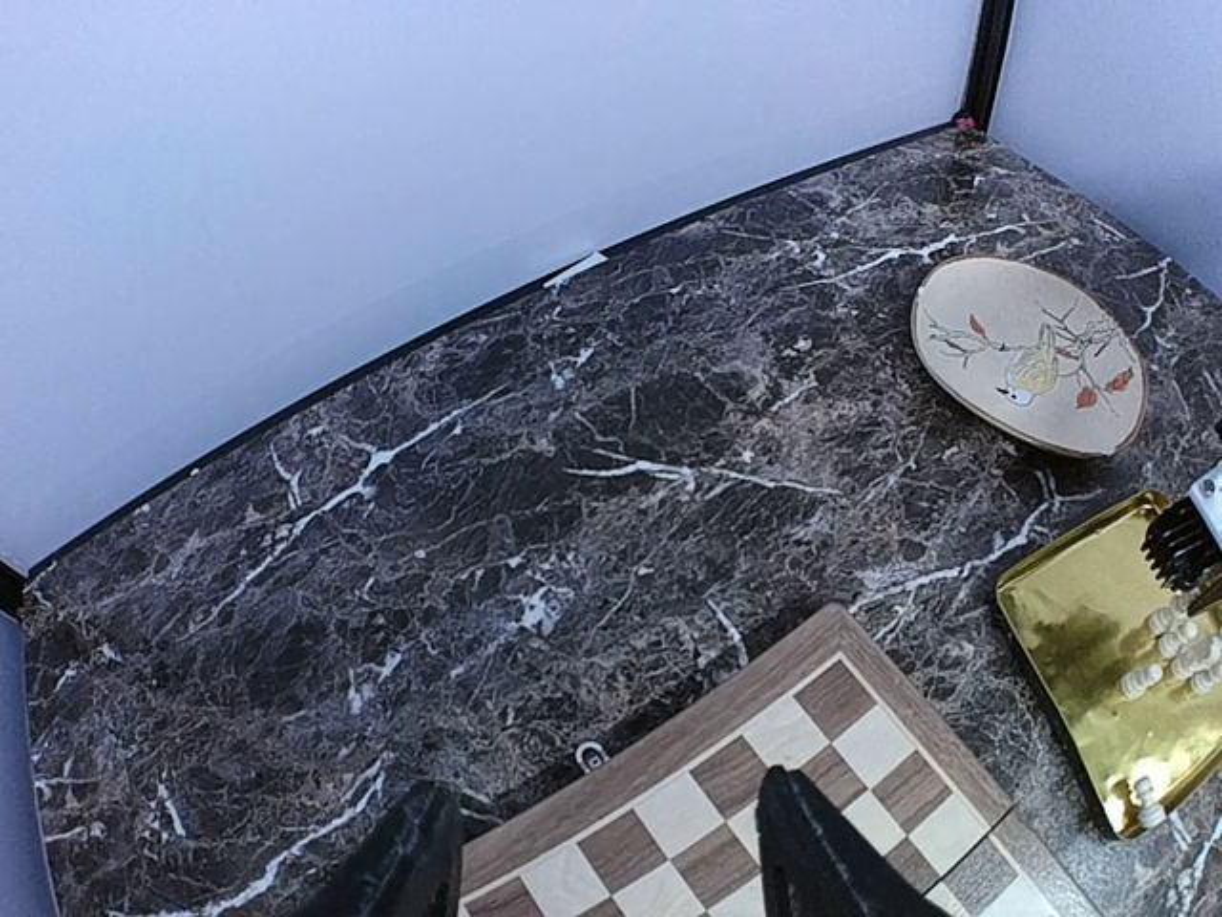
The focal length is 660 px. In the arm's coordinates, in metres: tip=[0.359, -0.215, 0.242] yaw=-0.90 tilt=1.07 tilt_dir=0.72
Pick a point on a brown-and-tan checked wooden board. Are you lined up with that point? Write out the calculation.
Brown-and-tan checked wooden board: pixel (652, 835)
Going straight down, the gripper lands at: (650, 858)
Offset right in the image ≈ 0.001 m
Offset up in the image ≈ 0.011 m
Image right, in the arm's axes = (cos(yaw), sin(yaw)) = (cos(-0.90), sin(-0.90)) = (0.622, -0.783)
Image up, in the arm's axes = (-sin(yaw), cos(yaw)) = (0.783, 0.622)
Move = offset right × image right + offset up × image up = 0.001 × (0.622, -0.783) + 0.011 × (0.783, 0.622) = (0.009, 0.006) m
Goal = tip + move = (0.359, -0.215) + (0.009, 0.006) = (0.368, -0.209) m
Distance to move = √(0.009² + 0.006²) = 0.011 m
Lined up (within 0.02 m)? 0.011 < 0.02, so yes
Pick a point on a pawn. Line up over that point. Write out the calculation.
Pawn: pixel (1148, 677)
Going straight down, the gripper lands at: (650, 858)
Offset right in the image ≈ 0.280 m
Offset up in the image ≈ 0.045 m
Image right, in the arm's axes = (cos(yaw), sin(yaw)) = (cos(-0.90), sin(-0.90)) = (0.622, -0.783)
Image up, in the arm's axes = (-sin(yaw), cos(yaw)) = (0.783, 0.622)
Move = offset right × image right + offset up × image up = 0.280 × (0.622, -0.783) + 0.045 × (0.783, 0.622) = (0.209, -0.191) m
Goal = tip + move = (0.359, -0.215) + (0.209, -0.191) = (0.568, -0.406) m
Distance to move = √(0.209² + (-0.191)²) = 0.283 m
Lined up before moving (within 0.02 m)? 0.283 ≥ 0.02, so no
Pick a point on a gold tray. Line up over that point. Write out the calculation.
Gold tray: pixel (1079, 600)
Going straight down, the gripper lands at: (650, 858)
Offset right in the image ≈ 0.263 m
Offset up in the image ≈ 0.106 m
Image right, in the arm's axes = (cos(yaw), sin(yaw)) = (cos(-0.90), sin(-0.90)) = (0.622, -0.783)
Image up, in the arm's axes = (-sin(yaw), cos(yaw)) = (0.783, 0.622)
Move = offset right × image right + offset up × image up = 0.263 × (0.622, -0.783) + 0.106 × (0.783, 0.622) = (0.247, -0.140) m
Goal = tip + move = (0.359, -0.215) + (0.247, -0.140) = (0.606, -0.355) m
Distance to move = √(0.247² + (-0.140)²) = 0.284 m
Lined up before moving (within 0.02 m)? 0.284 ≥ 0.02, so no
